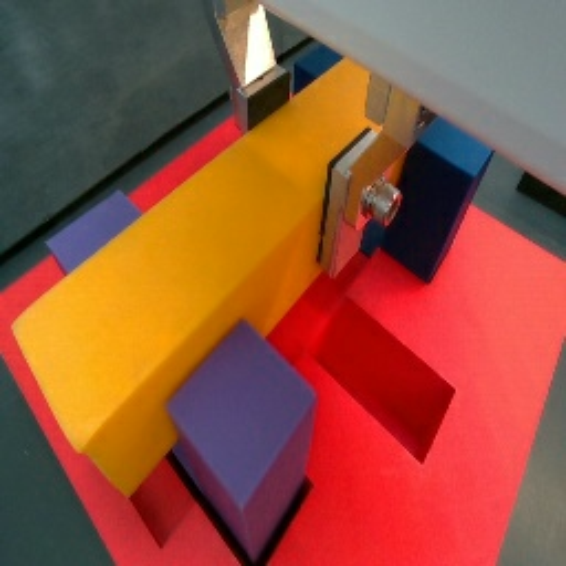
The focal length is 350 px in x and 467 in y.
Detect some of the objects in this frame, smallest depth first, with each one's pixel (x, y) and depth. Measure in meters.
- purple block: [244, 421], 0.092 m
- purple block: [89, 233], 0.125 m
- red board: [430, 469], 0.141 m
- blue block: [445, 166], 0.151 m
- blue block: [319, 60], 0.188 m

